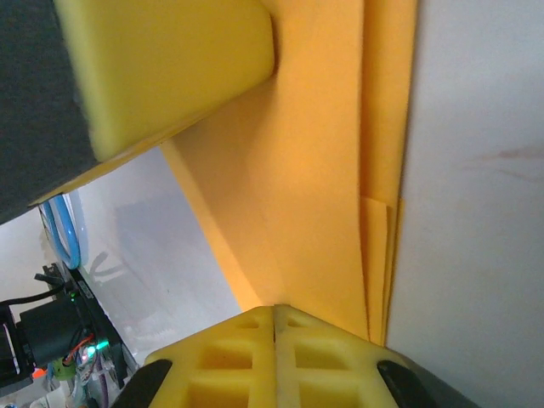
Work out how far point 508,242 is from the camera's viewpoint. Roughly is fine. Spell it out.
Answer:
Forty-seven millimetres
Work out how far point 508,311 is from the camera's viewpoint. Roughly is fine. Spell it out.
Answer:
Forty-nine millimetres
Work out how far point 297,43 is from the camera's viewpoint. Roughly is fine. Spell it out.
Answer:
Sixty-three millimetres
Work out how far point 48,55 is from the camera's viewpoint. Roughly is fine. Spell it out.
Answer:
Forty-four millimetres
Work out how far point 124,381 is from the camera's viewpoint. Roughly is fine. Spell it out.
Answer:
Three hundred forty-two millimetres
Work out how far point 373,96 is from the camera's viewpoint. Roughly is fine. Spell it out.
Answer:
Fifty-six millimetres
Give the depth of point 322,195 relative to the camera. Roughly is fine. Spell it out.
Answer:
Seventy millimetres
